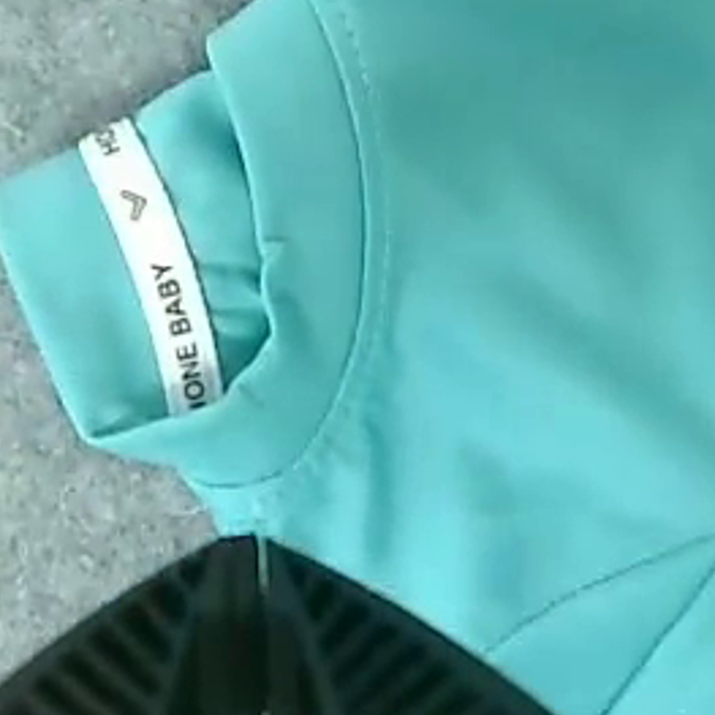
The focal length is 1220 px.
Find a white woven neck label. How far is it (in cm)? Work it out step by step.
Position in the image: (123, 169)
Edges: (109, 126), (206, 406)
Size in the image = √((206 - 109)² + (406 - 126)²) = 296 px
Actual size ≈ 5.0 cm
Distance from the camera = focal length · actual size / size in the image = 1220 · 5.0 / 296 = 20.6 cm
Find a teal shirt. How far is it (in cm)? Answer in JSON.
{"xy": [691, 205], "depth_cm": 20.7}
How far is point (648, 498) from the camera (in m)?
0.208
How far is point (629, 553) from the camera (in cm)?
20.8
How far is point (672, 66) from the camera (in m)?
0.206
